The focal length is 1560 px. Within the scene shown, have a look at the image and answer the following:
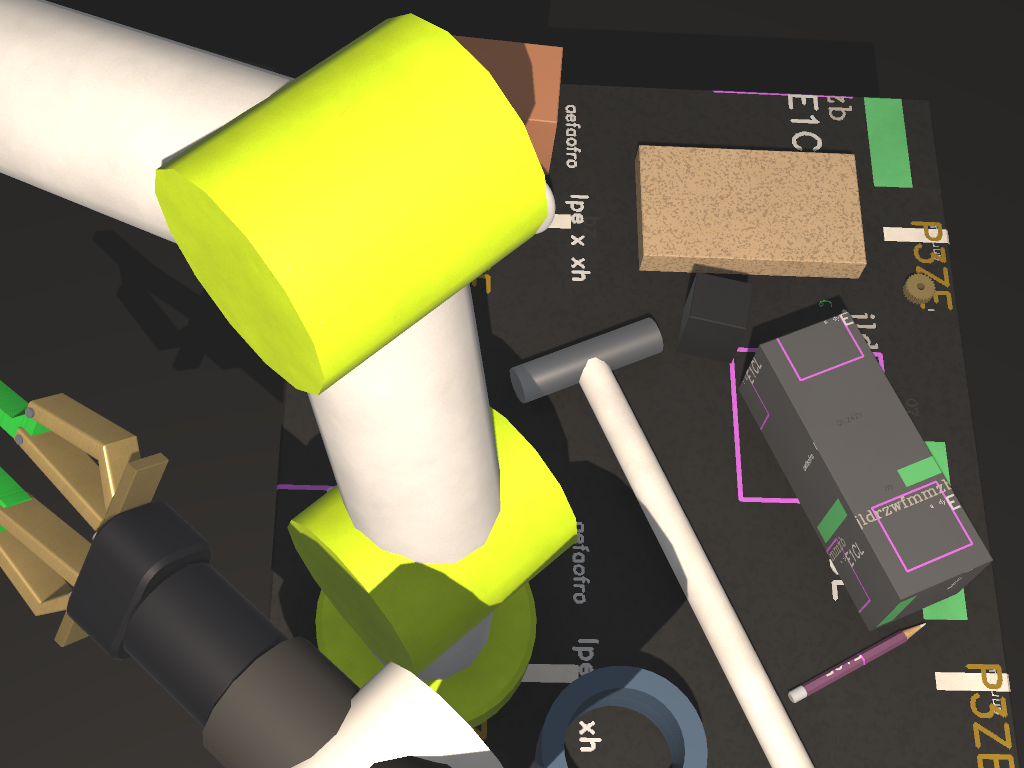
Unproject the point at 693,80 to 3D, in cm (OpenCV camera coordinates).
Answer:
(25.2, -42.1, 217.0)

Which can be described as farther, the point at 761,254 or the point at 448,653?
the point at 761,254

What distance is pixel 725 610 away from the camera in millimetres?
1042

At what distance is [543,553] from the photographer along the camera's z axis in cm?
85.3

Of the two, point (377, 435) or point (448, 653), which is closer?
point (377, 435)

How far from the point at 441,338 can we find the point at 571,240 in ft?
1.721

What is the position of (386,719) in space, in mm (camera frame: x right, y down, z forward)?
(-49, 131, 609)

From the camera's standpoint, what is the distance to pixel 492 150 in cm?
61.1

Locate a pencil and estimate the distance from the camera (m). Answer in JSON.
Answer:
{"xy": [852, 664], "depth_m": 1.050}

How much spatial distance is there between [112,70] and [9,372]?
1323 millimetres

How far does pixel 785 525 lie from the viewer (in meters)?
1.098

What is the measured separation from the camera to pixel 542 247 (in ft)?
3.871

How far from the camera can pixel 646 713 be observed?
40.40 inches

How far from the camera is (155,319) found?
6.410ft

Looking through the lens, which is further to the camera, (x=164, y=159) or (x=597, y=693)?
(x=597, y=693)

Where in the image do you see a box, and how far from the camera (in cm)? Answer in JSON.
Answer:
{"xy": [748, 212], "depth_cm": 117.8}

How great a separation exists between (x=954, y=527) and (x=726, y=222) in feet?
0.954

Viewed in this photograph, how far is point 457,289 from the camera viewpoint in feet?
2.136

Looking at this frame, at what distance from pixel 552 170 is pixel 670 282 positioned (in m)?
0.130
